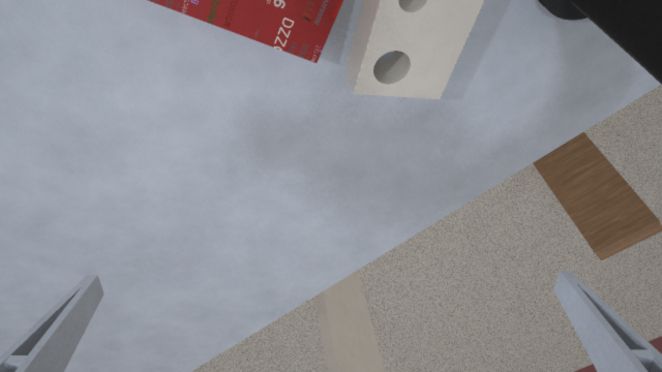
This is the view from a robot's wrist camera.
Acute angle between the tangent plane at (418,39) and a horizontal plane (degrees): 0
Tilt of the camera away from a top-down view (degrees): 49
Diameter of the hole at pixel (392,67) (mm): 29
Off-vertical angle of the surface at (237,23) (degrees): 75
